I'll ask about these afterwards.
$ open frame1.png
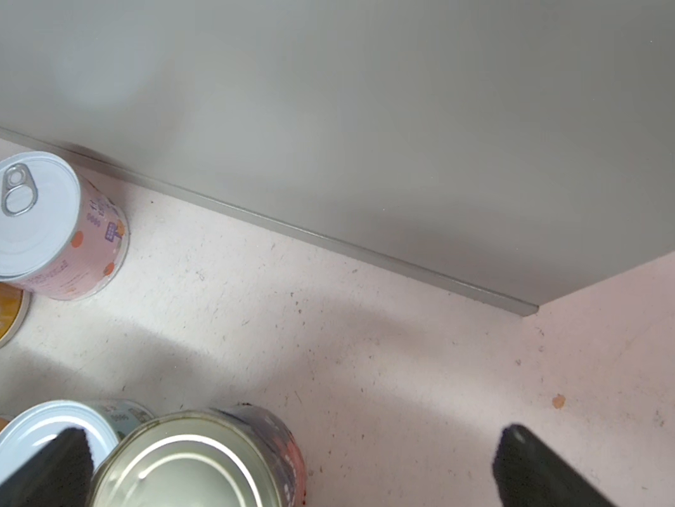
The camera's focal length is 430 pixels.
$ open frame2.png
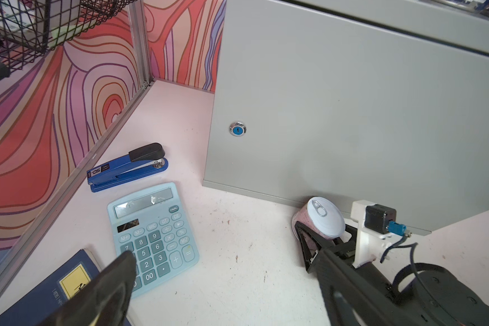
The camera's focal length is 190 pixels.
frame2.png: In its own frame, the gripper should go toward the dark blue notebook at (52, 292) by 24.0 centimeters to the left and 18.9 centimeters down.
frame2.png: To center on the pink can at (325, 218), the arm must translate right.
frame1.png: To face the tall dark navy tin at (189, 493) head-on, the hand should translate 3.5 centimeters to the left and 6.5 centimeters down.
